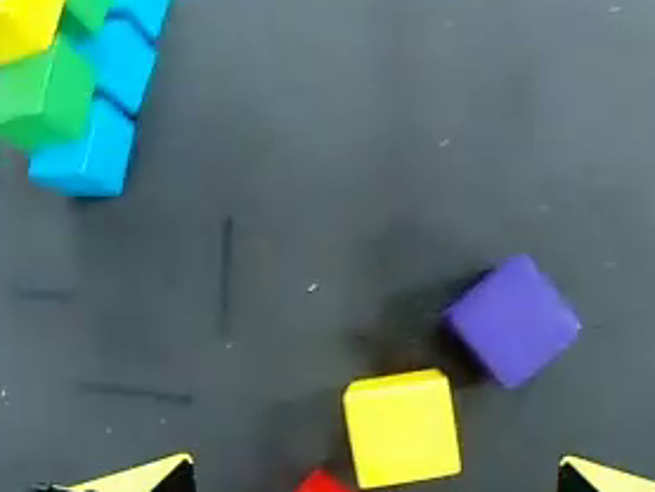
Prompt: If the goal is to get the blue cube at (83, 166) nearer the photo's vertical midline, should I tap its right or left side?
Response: left

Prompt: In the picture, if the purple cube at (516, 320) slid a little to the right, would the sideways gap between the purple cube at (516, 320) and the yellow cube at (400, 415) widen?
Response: yes

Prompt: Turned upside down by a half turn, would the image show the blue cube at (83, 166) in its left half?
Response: no

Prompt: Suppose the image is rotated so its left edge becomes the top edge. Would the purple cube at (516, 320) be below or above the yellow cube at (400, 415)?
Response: below

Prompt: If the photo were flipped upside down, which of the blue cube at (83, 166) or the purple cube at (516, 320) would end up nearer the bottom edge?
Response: the blue cube

